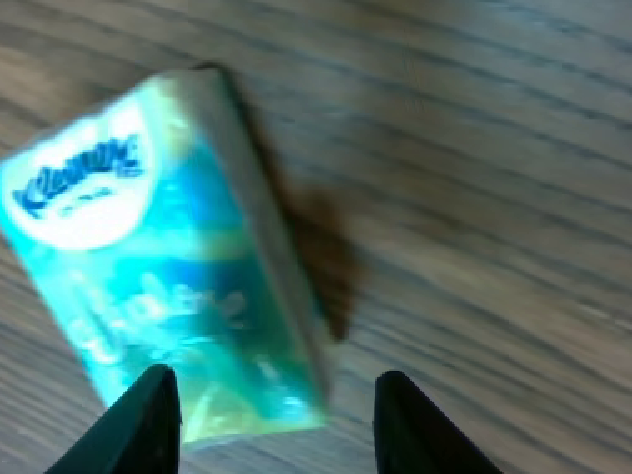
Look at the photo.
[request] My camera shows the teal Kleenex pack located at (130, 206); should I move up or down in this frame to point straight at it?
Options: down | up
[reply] up
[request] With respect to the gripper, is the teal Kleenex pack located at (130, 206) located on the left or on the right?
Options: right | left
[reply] left
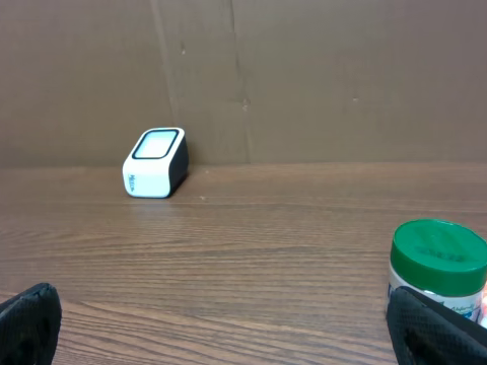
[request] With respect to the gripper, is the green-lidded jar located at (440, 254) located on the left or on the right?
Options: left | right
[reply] right
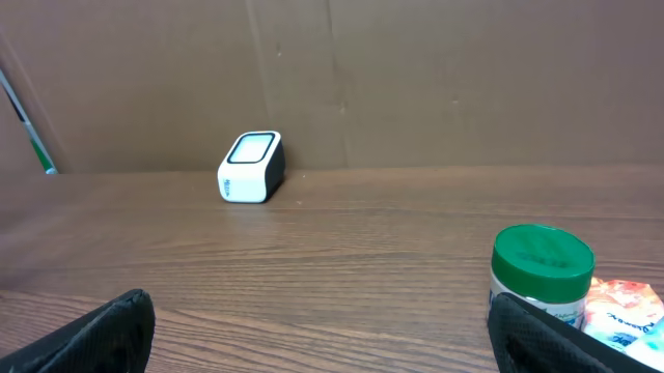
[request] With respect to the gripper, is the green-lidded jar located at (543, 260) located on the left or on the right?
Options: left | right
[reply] right
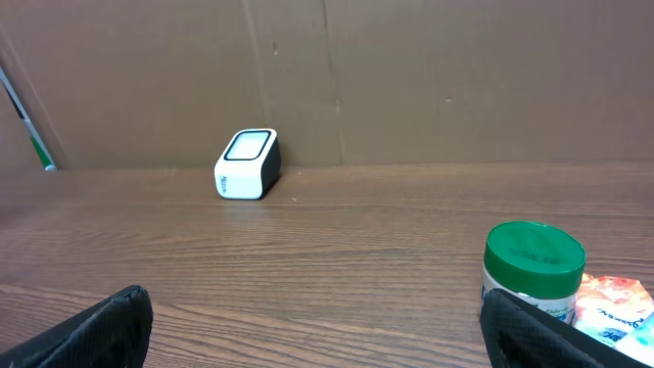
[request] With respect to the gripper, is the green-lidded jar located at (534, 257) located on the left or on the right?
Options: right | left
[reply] right
